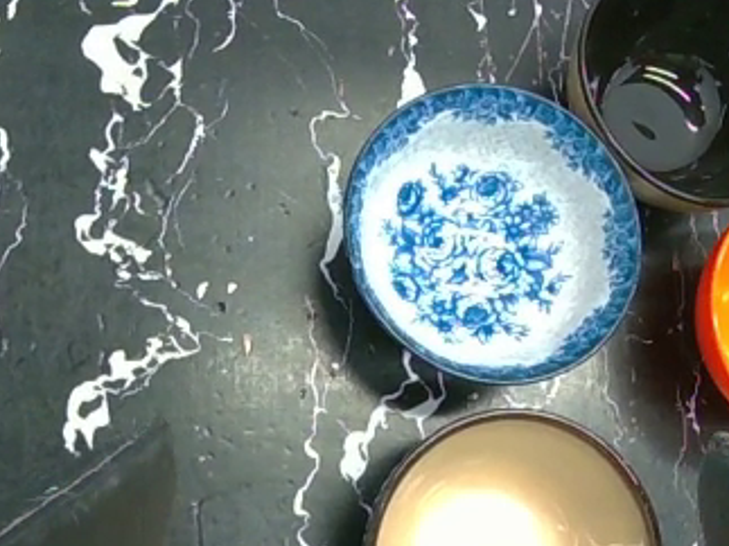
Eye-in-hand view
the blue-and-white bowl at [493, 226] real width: 11.6 centimeters
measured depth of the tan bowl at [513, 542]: 36.5 centimeters
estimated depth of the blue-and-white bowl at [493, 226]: 38.3 centimeters
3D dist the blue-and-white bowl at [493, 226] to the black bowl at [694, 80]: 12.0 centimeters
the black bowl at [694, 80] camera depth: 40.7 centimeters
